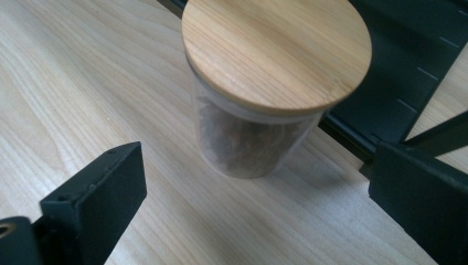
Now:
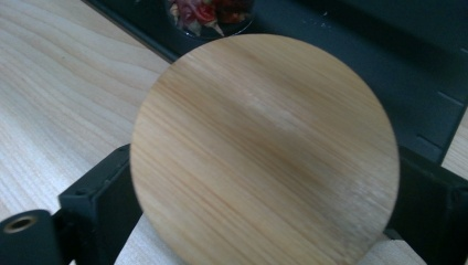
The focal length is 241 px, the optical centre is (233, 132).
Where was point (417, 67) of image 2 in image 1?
[402, 48]
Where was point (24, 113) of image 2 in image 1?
[61, 51]
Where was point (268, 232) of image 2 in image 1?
[277, 77]
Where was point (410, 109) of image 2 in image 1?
[393, 78]
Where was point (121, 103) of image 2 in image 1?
[146, 52]
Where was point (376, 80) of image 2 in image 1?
hidden
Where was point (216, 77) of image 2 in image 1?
out of view
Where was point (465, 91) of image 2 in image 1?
[440, 69]
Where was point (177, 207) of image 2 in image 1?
[214, 56]
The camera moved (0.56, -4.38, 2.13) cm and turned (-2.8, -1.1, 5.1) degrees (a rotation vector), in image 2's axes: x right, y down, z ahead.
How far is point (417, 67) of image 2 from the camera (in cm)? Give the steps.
In image 1: (402, 48)
Lens distortion: small
Without the rotation = (402, 48) rotated by (2.8, 1.1, -5.1) degrees = (404, 18)
Shift in y = 18 - 67 = -49 px
Pixels from centre = 18 - 132 = -114 px
Depth = (focal length × move down - pixels from centre × move ahead) / shift = (241 × (-4.38) - (-114) × 2.13) / (-49) = (-1055.58 - (-242.82)) / (-49) = -812.76 / (-49) = 16.6 cm
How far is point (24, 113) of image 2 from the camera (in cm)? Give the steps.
In image 1: (61, 51)
Lens distortion: small
Without the rotation = (61, 51) rotated by (2.8, 1.1, -5.1) degrees = (58, 54)
Shift in y = 54 - 113 = -59 px
Pixels from centre = 54 - 132 = -78 px
Depth = (focal length × move down - pixels from centre × move ahead) / shift = (241 × (-4.38) - (-78) × 2.13) / (-59) = (-1055.58 - (-166.14)) / (-59) = -889.44 / (-59) = 15.1 cm
